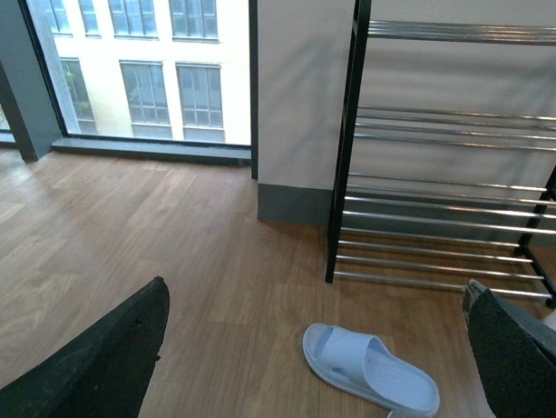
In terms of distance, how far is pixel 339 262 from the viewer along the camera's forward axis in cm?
88.3

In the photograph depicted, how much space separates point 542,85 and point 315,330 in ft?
2.14

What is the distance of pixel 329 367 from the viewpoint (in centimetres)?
61.6

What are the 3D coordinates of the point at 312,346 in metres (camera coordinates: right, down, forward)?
(0.062, 0.249, 0.650)

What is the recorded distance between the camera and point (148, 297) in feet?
0.29

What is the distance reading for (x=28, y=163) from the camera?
1.42 meters

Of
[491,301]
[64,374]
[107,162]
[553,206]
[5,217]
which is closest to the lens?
[64,374]

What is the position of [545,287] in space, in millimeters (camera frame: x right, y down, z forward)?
(611, 179, 812)

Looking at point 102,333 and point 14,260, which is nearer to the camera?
point 102,333

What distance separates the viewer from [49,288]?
82.1 cm

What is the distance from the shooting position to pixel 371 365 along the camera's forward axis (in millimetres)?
610

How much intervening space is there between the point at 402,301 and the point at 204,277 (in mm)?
448

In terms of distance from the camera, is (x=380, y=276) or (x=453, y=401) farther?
(x=380, y=276)

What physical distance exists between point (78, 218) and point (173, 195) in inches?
11.23

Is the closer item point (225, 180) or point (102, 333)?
point (102, 333)

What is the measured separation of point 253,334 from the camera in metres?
0.71

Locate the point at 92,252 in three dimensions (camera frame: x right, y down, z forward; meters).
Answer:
(-0.481, 0.112, 0.933)

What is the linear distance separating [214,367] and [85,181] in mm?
929

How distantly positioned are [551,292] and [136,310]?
96.0cm

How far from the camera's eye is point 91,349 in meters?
0.07

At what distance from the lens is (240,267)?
87.4 cm

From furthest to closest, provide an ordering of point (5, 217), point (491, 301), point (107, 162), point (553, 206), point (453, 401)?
point (107, 162) > point (5, 217) > point (553, 206) > point (453, 401) > point (491, 301)

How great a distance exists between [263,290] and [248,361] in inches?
7.07
